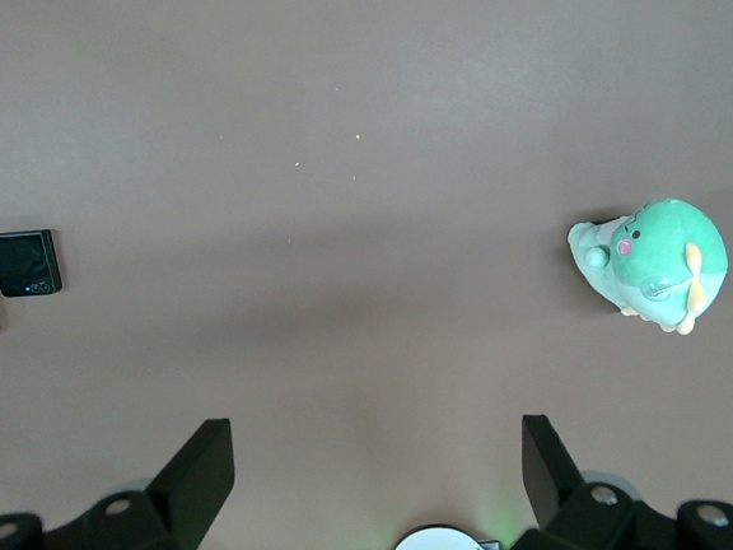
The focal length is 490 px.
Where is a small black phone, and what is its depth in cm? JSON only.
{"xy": [29, 264], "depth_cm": 62.4}
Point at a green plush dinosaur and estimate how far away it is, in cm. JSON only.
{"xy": [653, 261], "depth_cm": 46.0}
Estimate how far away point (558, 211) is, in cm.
61.5
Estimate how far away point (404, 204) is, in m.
0.62
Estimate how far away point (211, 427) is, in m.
0.15
